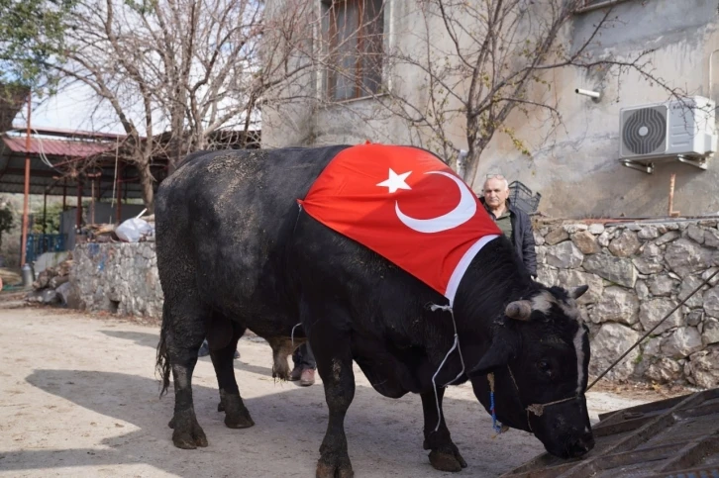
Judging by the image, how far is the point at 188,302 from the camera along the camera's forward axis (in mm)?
5652

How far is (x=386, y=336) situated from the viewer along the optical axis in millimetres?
4371

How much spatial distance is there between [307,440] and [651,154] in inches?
222

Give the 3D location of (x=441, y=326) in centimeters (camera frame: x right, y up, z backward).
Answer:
(46, -49, -416)

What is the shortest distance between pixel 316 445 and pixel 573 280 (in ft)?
12.3

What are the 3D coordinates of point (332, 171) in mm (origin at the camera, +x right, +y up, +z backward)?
(-180, 444, -4848)

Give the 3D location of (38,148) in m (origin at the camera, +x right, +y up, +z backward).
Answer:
(-8.45, 2.37, -19.31)

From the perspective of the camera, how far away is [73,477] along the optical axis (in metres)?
4.34

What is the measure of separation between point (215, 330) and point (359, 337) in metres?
1.74

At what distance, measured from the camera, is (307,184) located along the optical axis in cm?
498

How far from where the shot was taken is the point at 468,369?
404 centimetres

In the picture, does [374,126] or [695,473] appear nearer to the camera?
[695,473]

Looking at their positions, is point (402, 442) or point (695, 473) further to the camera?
point (402, 442)

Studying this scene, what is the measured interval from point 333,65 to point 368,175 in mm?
7857

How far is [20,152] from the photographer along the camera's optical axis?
63.2 ft

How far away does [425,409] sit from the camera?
484 cm

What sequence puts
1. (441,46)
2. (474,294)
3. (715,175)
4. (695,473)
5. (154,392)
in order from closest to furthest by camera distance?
(695,473), (474,294), (154,392), (715,175), (441,46)

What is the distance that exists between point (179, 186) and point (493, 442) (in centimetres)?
303

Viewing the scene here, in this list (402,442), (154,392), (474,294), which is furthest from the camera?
(154,392)

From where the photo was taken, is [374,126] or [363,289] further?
[374,126]

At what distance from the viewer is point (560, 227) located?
794cm

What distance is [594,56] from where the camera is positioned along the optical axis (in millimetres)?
9688

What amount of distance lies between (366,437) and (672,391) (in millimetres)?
3157
